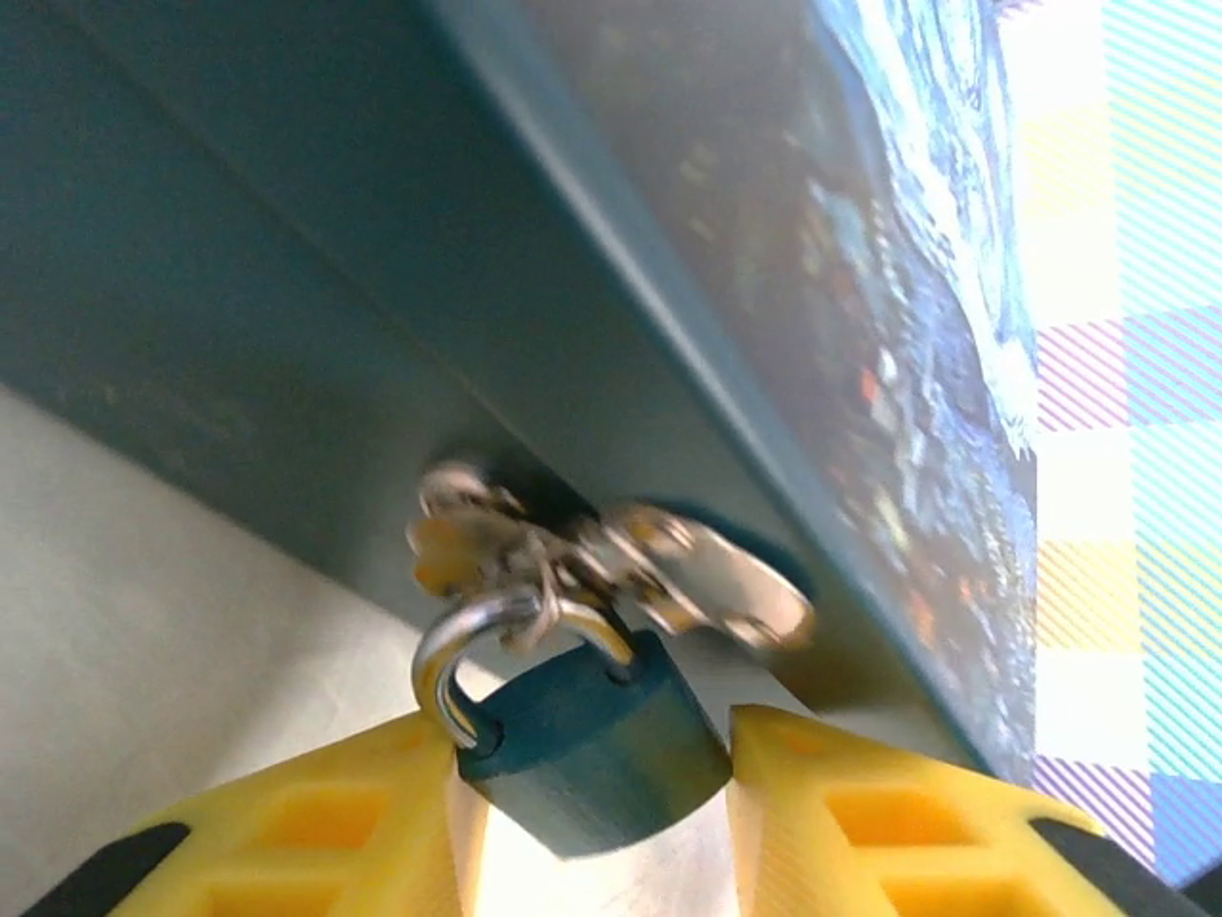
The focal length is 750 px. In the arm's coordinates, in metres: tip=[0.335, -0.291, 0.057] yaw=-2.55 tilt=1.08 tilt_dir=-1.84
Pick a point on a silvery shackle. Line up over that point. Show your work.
Silvery shackle: at (438, 660)
Going straight down, the gripper lands at: (606, 744)
Error right in the picture ≈ -0.031 m
Error up in the picture ≈ 0.013 m
Picture right, in the arm's axes = (cos(yaw), sin(yaw)) = (cos(-2.55), sin(-2.55)) = (-0.830, -0.558)
Picture up, in the arm's axes = (-sin(yaw), cos(yaw)) = (0.558, -0.830)
Move = error right × picture right + error up × picture up = -0.031 × (-0.830, -0.558) + 0.013 × (0.558, -0.830) = (0.033, 0.007) m
Goal = tip + move = (0.335, -0.291) + (0.033, 0.007) = (0.368, -0.284) m
Distance to move = √(0.033² + 0.007²) = 0.034 m
Lined up before moving (within 0.02 m)? 0.034 ≥ 0.02, so no
